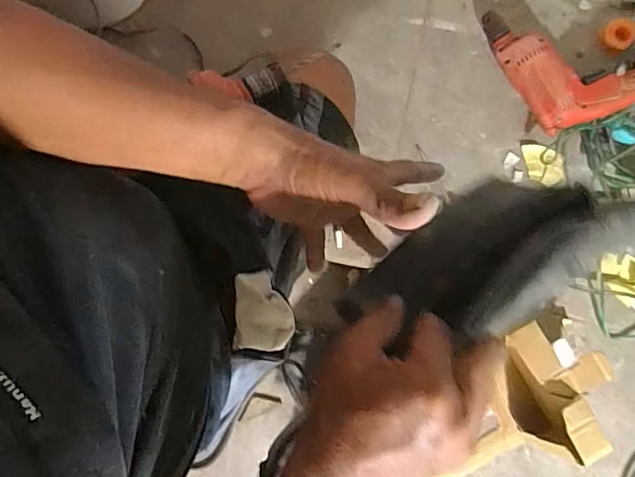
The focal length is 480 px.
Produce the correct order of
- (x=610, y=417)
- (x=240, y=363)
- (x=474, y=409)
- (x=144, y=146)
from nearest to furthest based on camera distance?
(x=474, y=409)
(x=144, y=146)
(x=240, y=363)
(x=610, y=417)

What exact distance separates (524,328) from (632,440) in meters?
0.28

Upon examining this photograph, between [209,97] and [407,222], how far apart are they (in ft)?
0.51

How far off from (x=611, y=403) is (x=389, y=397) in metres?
0.58

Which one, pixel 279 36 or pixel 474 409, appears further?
pixel 279 36

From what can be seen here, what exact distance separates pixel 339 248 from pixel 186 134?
415mm

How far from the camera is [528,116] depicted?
72.4cm

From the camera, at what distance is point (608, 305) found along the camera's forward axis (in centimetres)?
68.6

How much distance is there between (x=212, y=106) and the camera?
0.32m

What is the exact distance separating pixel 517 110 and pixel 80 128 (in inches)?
24.98

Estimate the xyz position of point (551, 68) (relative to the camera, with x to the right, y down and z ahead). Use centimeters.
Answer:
(34.0, -24.7, 68.0)

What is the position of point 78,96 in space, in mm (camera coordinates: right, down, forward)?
(-149, -89, 298)

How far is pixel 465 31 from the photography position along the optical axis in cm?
75.0

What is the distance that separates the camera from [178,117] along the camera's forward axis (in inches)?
12.30

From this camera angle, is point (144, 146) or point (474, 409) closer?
point (474, 409)

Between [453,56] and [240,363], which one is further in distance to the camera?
[453,56]

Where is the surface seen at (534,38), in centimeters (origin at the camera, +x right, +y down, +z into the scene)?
(31.7, -29.4, 68.4)

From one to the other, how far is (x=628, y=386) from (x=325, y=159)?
2.058 ft

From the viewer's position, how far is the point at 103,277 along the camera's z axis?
1.012 ft

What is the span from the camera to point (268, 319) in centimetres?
45.5

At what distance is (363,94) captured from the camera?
2.367 feet

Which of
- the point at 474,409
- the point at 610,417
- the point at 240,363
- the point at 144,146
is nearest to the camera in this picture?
the point at 474,409

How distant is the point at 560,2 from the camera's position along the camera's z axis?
755 millimetres
